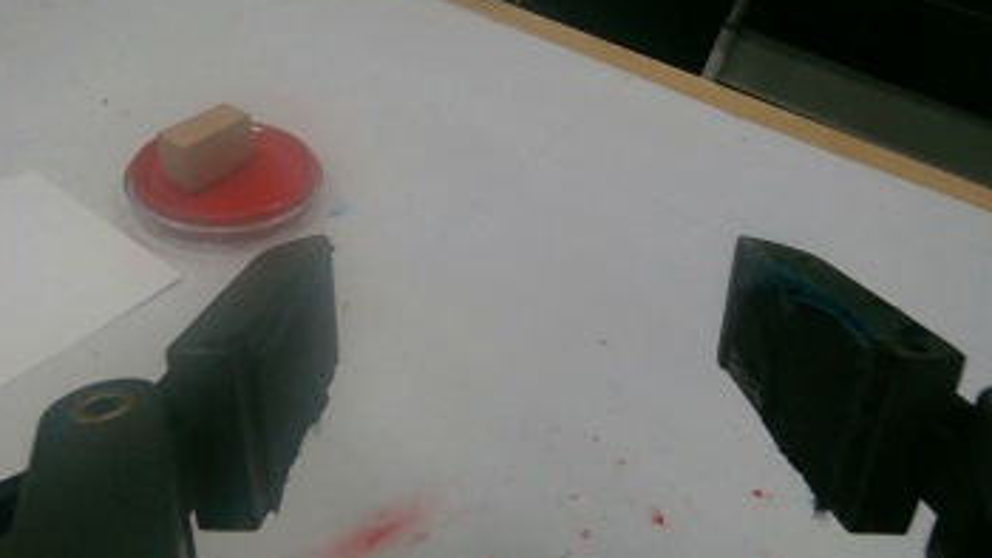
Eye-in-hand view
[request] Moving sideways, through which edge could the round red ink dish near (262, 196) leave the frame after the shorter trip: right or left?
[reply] left
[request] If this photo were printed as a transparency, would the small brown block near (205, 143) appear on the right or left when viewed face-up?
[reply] left
